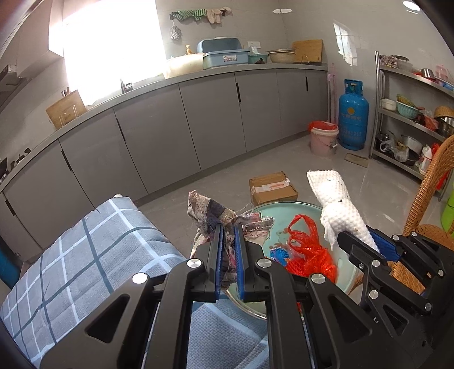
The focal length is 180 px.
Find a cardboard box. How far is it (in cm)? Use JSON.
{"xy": [270, 187], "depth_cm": 86.6}
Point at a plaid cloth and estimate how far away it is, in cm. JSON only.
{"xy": [114, 243], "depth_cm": 28.2}
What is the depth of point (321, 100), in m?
1.554
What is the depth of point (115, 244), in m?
0.282
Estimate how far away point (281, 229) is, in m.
0.345
